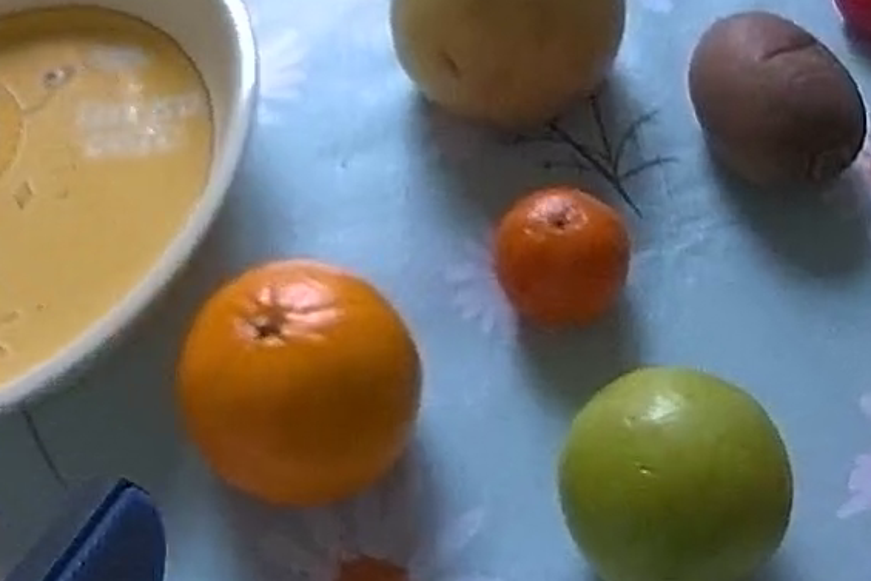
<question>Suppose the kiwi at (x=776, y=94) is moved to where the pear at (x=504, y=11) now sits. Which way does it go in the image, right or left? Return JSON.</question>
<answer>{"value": "left"}</answer>
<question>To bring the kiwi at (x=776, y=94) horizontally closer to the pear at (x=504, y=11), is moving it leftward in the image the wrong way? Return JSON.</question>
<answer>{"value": "no"}</answer>
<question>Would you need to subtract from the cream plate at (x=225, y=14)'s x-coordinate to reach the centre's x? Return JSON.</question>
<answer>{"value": "no"}</answer>
